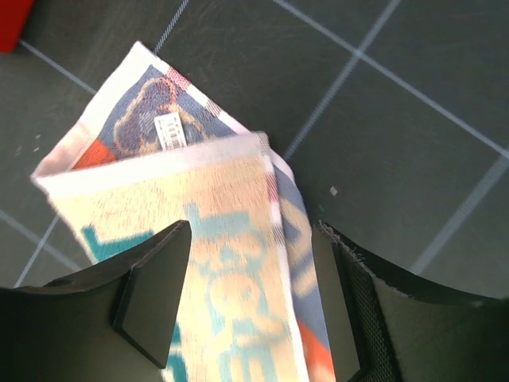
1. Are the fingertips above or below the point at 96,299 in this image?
above
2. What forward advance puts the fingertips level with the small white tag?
7.2 centimeters
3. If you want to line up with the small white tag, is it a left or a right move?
left
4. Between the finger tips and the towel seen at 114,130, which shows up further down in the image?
the finger tips
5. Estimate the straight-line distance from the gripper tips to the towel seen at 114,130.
11.7 centimeters
